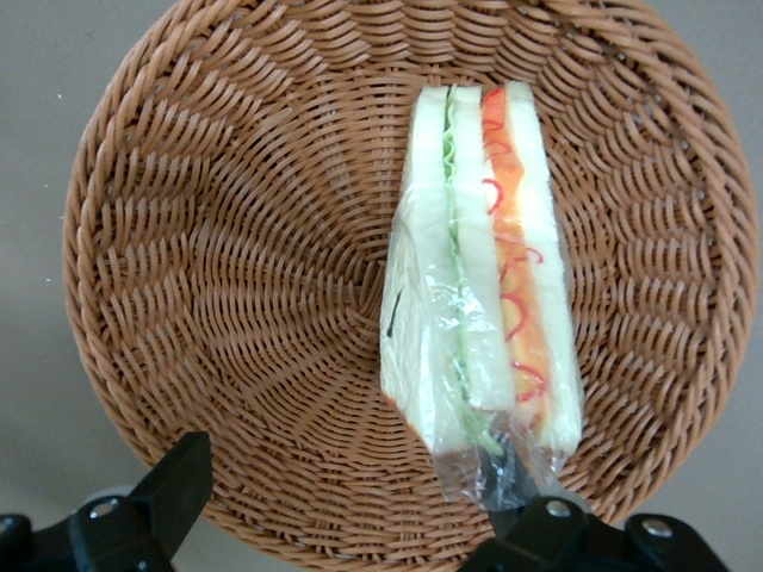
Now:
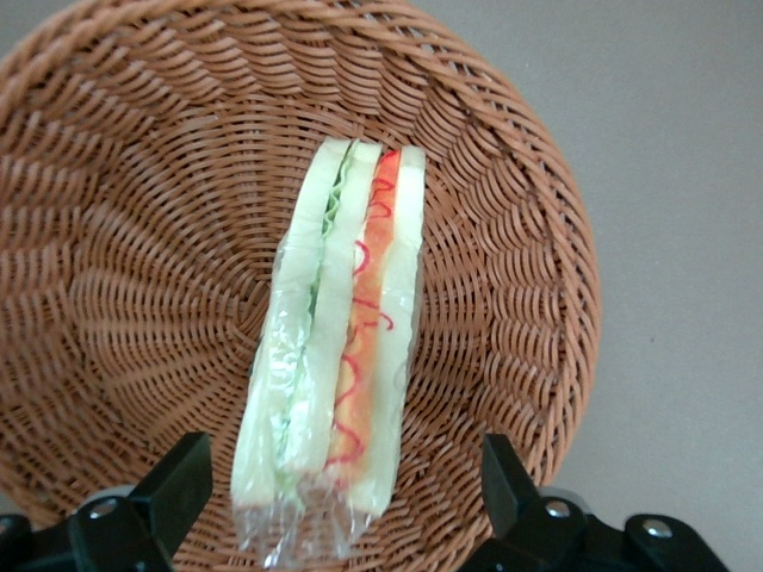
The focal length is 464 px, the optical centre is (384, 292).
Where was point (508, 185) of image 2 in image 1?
[616, 91]
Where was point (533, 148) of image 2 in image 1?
[645, 40]
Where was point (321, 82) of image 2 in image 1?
[388, 42]
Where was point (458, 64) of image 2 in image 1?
out of view
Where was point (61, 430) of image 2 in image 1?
[220, 443]
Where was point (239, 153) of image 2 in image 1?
[321, 138]
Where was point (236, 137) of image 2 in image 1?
[315, 123]
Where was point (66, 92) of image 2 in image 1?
[155, 122]
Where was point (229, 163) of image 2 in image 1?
[314, 151]
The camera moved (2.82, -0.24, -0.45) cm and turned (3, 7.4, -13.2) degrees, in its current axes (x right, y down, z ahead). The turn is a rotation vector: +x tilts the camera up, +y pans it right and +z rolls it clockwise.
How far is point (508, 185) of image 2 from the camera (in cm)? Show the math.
In image 1: (616, 91)
Lens distortion: small
With the camera's turn undone = (616, 91) rotated by (-3, -7.4, 13.2) degrees = (576, 177)
Disparity in x = 576 − 508 = 68 px
Pixels from centre = 576 − 384 = 192 px
Depth = (focal length × move right − pixels from centre × move ahead) ÷ disparity = (464 × 2.82 − 192 × (-0.45)) ÷ 68 = (1308.48 − (-86.4)) ÷ 68 = 1394.88 ÷ 68 = 20.5 cm
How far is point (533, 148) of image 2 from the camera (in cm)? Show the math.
In image 1: (645, 40)
Lens distortion: small
With the camera's turn undone = (645, 40) rotated by (-3, -7.4, 13.2) degrees = (609, 139)
Disparity in x = 609 − 533 = 76 px
Pixels from centre = 609 − 384 = 225 px
Depth = (focal length × move right − pixels from centre × move ahead) ÷ disparity = (464 × 2.82 − 225 × (-0.45)) ÷ 76 = (1308.48 − (-101.25)) ÷ 76 = 1409.73 ÷ 76 = 18.5 cm
